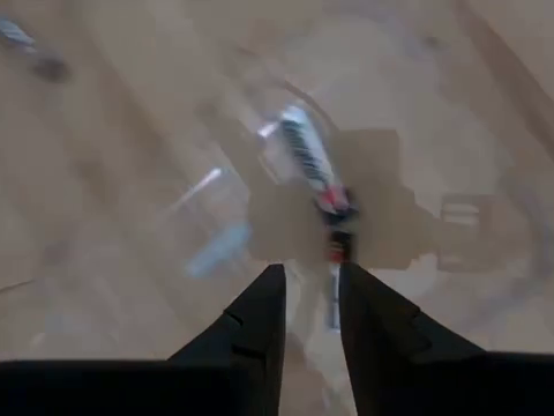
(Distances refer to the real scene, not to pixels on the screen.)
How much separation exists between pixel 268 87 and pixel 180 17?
0.172 feet

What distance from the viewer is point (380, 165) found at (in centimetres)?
15.8

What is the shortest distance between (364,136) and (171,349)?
14.0cm

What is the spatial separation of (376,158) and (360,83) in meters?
0.032

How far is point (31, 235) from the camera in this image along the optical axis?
20.2cm

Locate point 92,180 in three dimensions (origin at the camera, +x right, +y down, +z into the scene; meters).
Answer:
(-0.094, -0.014, 0.189)

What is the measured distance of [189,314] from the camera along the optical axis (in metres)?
0.186

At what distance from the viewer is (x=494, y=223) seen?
15.2 cm

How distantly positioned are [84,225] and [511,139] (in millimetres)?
200

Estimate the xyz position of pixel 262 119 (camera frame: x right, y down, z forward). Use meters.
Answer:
(-0.006, -0.039, 0.167)

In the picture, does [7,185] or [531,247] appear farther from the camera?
[7,185]

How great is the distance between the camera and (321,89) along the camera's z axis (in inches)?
6.30

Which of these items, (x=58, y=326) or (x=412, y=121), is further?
(x=58, y=326)

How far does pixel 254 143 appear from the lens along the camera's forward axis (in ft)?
0.553

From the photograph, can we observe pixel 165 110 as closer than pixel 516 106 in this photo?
No

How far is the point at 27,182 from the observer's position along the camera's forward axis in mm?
198

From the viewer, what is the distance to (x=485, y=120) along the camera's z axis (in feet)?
0.487

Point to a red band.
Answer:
[331,198]
